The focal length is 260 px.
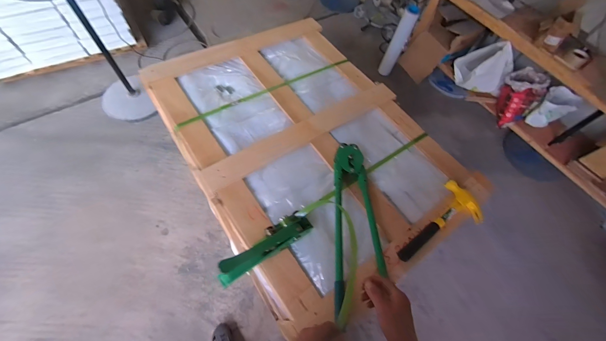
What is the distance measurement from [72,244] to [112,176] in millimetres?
425

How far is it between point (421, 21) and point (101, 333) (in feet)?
9.754

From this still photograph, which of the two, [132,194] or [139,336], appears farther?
[132,194]

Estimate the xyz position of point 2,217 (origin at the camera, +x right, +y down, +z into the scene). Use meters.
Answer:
(-1.717, 0.268, 1.499)

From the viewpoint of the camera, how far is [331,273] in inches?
26.86

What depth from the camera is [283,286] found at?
0.657 metres

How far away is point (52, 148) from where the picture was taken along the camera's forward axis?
1.706m

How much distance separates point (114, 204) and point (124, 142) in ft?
1.395

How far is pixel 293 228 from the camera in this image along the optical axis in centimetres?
67.1

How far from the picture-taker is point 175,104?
88.2cm

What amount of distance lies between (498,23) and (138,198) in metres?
2.620

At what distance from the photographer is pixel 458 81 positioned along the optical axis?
211.9 cm

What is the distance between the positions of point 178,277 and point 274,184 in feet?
3.265

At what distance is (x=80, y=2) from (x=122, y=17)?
0.586 m

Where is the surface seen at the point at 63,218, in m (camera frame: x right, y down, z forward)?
(-1.391, 0.277, 1.519)

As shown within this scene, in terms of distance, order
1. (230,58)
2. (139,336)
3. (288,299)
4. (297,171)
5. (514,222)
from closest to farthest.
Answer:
(288,299)
(297,171)
(230,58)
(139,336)
(514,222)

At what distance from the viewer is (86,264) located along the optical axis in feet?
4.682

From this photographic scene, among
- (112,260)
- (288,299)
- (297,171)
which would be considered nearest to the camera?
(288,299)

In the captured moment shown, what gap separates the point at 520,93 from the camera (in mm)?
1819

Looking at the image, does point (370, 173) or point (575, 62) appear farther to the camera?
point (575, 62)

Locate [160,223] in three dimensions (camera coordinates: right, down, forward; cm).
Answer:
(-82.1, 30.6, 150.8)

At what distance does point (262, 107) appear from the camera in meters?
0.925

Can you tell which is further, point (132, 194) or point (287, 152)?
point (132, 194)
